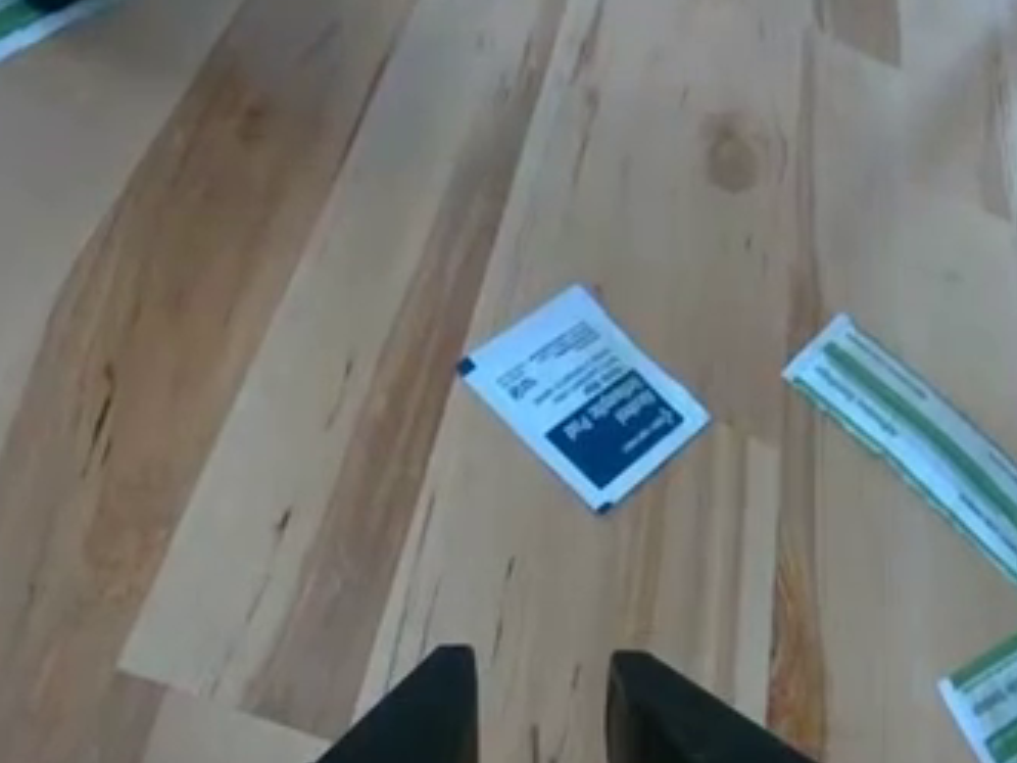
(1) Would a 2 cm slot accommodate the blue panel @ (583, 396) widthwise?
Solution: No.
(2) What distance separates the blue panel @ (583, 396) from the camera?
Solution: 9.7 in.
